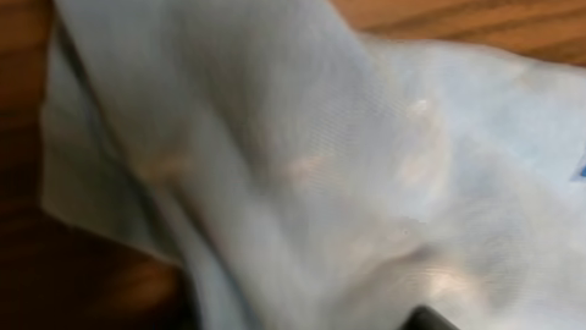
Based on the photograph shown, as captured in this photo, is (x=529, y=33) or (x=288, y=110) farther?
(x=529, y=33)

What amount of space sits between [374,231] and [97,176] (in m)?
0.068

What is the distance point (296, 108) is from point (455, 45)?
50 millimetres

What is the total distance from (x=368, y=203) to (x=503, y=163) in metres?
0.047

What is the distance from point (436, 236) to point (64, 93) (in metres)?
0.099

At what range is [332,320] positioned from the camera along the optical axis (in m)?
0.101

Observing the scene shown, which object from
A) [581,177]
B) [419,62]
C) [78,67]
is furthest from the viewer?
[581,177]

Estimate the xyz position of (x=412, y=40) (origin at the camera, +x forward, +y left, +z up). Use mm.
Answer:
(106, -32, 33)

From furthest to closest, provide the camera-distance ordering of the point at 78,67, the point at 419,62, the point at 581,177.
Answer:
1. the point at 581,177
2. the point at 419,62
3. the point at 78,67

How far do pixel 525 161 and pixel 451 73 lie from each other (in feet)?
0.126

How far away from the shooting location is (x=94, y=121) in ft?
0.277

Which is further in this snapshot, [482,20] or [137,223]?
[482,20]

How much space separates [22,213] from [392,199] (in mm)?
86

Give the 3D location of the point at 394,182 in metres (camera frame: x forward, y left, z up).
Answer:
(0.106, -0.028, -0.005)

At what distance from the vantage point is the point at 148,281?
0.090m

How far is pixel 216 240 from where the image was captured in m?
0.092

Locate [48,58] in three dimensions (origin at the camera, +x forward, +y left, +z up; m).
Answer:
(0.082, 0.049, 0.021)

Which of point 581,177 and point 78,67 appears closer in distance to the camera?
point 78,67

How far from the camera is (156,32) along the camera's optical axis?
0.087 meters

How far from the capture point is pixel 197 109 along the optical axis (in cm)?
9.1

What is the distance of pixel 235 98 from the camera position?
0.093m

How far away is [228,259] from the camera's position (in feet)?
0.305

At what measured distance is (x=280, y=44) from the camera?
0.312 feet
